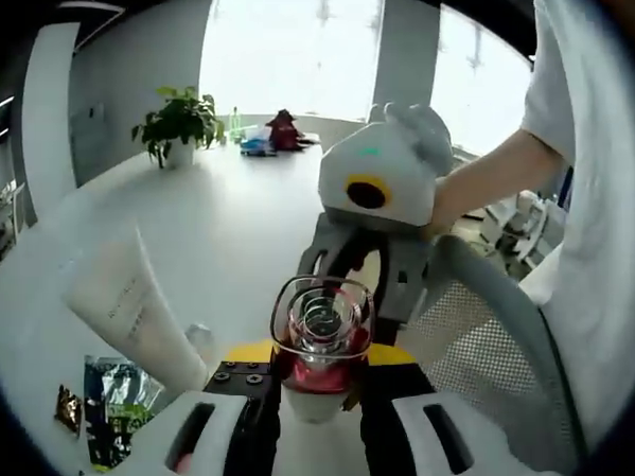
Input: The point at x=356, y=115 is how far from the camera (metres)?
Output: 2.095 metres, roughly.
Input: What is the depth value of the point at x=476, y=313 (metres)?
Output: It's roughly 0.159 metres from the lens.
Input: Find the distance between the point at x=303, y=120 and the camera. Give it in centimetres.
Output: Approximately 204.7 centimetres.
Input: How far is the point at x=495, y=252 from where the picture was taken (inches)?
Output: The point at x=495, y=252 sits about 71.2 inches away.
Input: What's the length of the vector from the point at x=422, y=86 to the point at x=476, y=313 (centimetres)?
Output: It's about 253.4 centimetres.
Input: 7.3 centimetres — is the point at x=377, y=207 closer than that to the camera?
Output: No.
